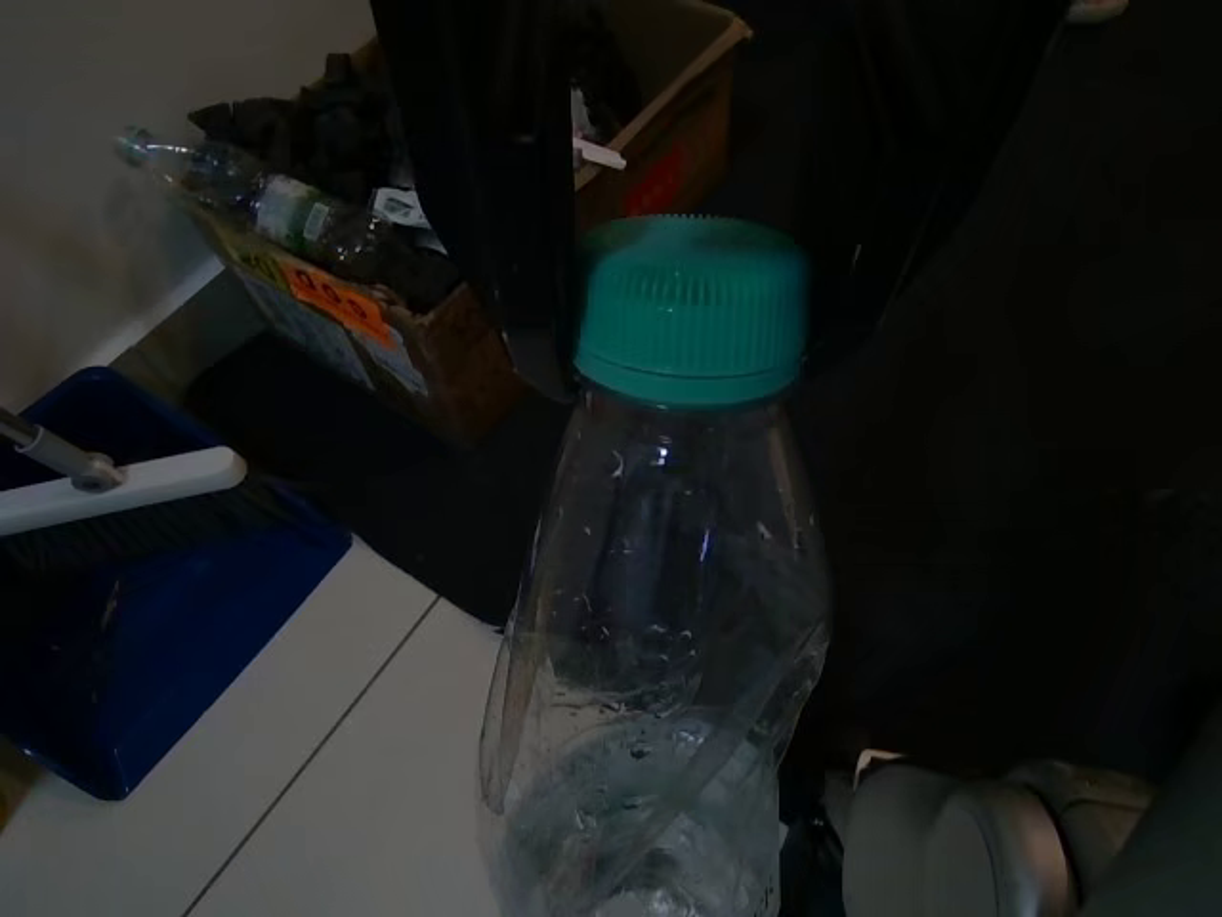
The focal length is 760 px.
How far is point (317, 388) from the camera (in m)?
0.771
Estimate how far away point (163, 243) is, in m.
0.699
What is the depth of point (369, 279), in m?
0.624
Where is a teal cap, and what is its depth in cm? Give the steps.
Pixel: (694, 323)
Endpoints: (585, 307), (806, 317)
Size in the image = √((806 - 585)² + (317 - 307)²) = 221 px
True size ≈ 2.5 cm
Distance = focal length × true size / size in the image = 760 × 2.5 / 221 = 8.6 cm
